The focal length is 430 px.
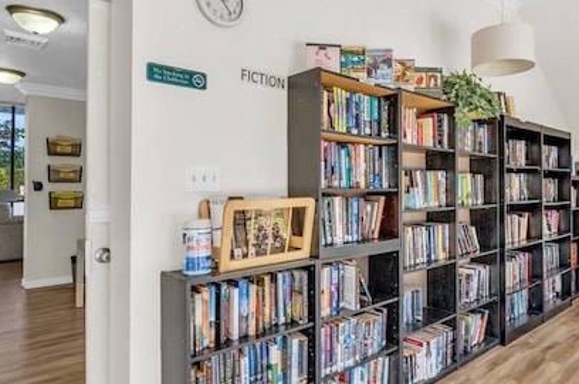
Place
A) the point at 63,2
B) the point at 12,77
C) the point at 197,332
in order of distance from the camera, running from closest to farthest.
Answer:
the point at 197,332
the point at 63,2
the point at 12,77

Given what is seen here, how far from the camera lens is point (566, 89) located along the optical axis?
15.9 ft

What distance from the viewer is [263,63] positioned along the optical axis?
217 cm

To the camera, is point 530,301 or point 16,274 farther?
point 16,274

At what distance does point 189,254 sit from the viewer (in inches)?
68.6

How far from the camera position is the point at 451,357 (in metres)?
2.79

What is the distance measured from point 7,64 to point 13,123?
411cm

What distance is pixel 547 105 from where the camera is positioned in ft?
16.0

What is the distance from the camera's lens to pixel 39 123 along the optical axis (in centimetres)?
598

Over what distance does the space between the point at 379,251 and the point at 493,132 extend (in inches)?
62.8

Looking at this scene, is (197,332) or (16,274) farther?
(16,274)

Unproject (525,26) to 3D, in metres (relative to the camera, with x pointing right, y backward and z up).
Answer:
(1.56, -2.65, 1.09)

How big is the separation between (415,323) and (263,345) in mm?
1168

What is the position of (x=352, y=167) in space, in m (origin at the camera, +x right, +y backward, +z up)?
(0.35, -2.27, 0.13)

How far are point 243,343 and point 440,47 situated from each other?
105 inches

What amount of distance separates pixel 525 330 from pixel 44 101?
6311 mm

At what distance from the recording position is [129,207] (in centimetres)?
180

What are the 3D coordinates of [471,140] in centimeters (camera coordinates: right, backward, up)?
(134, -299, 37)

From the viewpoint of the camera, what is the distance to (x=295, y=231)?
83.1 inches

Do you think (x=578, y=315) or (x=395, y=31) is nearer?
(x=395, y=31)

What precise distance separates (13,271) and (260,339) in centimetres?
620

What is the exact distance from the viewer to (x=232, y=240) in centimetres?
181

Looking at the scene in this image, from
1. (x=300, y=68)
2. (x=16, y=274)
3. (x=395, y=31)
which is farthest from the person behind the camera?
(x=16, y=274)
